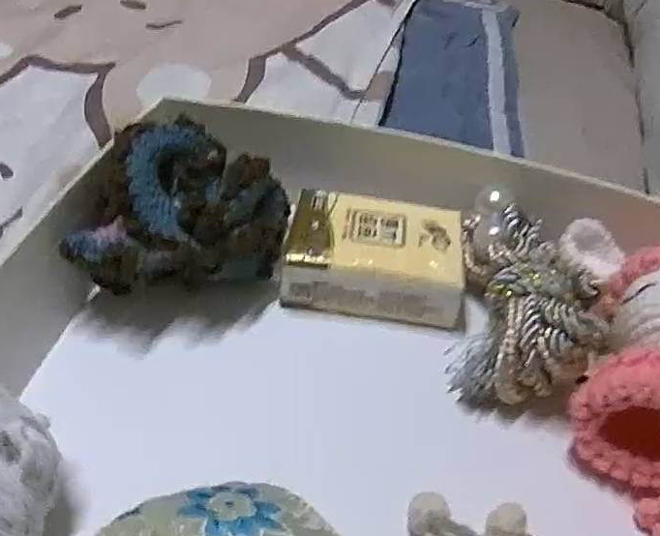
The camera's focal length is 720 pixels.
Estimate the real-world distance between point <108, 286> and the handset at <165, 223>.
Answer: Not in the image.
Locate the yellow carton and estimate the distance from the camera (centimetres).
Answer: <375, 260>, 28.5 cm
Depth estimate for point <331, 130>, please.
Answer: 32.5 cm.
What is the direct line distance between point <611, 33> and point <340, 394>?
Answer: 54.2 cm.
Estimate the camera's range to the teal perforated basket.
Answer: No teal perforated basket in this image.
